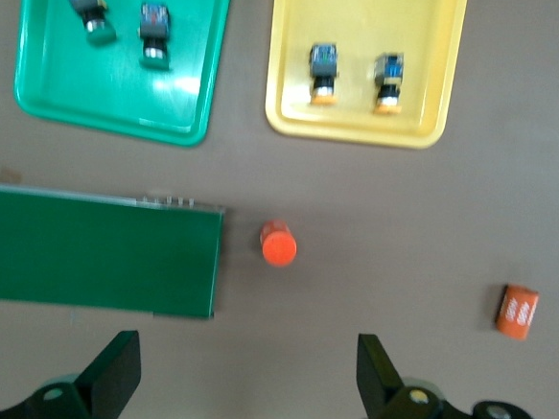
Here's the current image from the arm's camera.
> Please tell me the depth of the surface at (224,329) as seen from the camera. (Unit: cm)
59.3 centimetres.
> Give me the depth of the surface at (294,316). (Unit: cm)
60.1 centimetres.
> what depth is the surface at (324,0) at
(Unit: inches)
20.4 inches.
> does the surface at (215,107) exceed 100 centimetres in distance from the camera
No.
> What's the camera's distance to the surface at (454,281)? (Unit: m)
0.618 metres.
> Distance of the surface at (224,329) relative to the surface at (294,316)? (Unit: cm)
11.4 centimetres.
